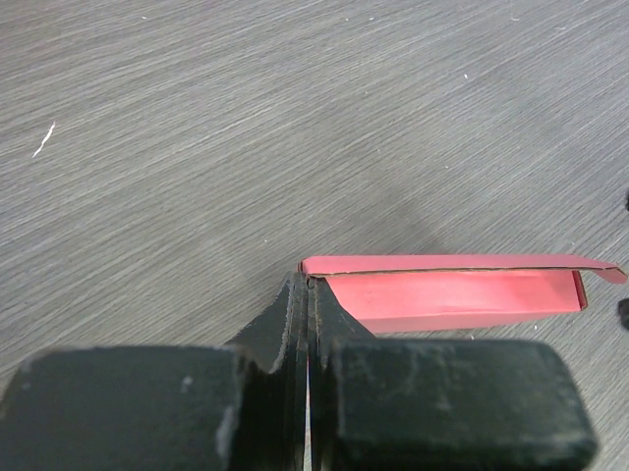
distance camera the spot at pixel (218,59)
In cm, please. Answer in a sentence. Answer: The camera is separated from the spot at pixel (218,59) by 27.3 cm.
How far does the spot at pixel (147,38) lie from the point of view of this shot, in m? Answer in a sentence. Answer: The spot at pixel (147,38) is at a depth of 0.267 m.
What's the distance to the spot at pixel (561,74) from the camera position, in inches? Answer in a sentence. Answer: From where the picture was taken, the spot at pixel (561,74) is about 13.4 in away.
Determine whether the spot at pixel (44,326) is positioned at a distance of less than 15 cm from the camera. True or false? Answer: False.
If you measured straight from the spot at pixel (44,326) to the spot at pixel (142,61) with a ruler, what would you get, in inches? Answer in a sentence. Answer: The spot at pixel (44,326) and the spot at pixel (142,61) are 7.0 in apart.
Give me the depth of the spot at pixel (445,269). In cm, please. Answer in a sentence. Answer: Along the camera's viewing axis, the spot at pixel (445,269) is 15.9 cm out.
